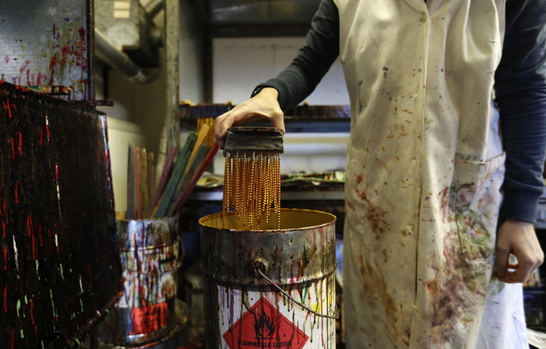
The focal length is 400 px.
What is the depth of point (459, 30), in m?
0.84
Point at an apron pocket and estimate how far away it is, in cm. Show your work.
Position in the image: (478, 205)
Edges: (474, 261), (480, 163)
Size in pixels = √((480 - 474)² + (261 - 163)²) = 98 px
Actual size ≈ 21.4 cm
Distance = focal length × actual size / size in pixels = 400 × 21.4 / 98 = 87.3 cm
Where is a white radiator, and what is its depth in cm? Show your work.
Position in the image: (120, 156)
Edges: (118, 211), (124, 121)
Size in pixels = √((124 - 118)² + (211 - 121)²) = 90 px
Actual size ≈ 41.4 cm
Distance = focal length × actual size / size in pixels = 400 × 41.4 / 90 = 184.0 cm
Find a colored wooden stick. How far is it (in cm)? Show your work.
Position in the image: (176, 175)
Edges: (158, 217), (194, 132)
Size in pixels = √((194 - 158)² + (217 - 132)²) = 92 px
Actual size ≈ 29.8 cm
Distance = focal length × actual size / size in pixels = 400 × 29.8 / 92 = 129.6 cm
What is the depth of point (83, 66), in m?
0.89
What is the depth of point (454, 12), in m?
0.85
